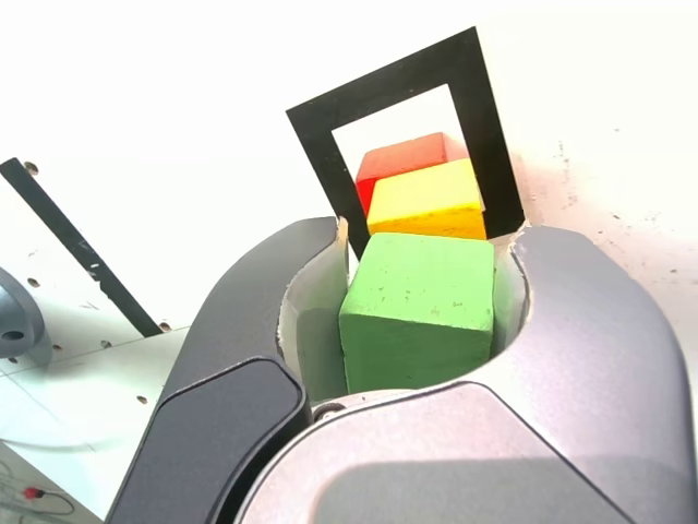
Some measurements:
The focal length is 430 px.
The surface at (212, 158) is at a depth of 9.4 inches.
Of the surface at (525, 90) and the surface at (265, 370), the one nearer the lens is the surface at (265, 370).
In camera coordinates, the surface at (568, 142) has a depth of 8.1 inches.
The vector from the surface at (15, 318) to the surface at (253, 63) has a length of 10.9 inches.
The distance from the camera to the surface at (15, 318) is 12.7 inches.
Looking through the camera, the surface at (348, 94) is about 8.2 inches away.
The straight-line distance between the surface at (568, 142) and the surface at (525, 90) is 1.4 inches.
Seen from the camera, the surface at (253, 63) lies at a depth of 8.2 inches.
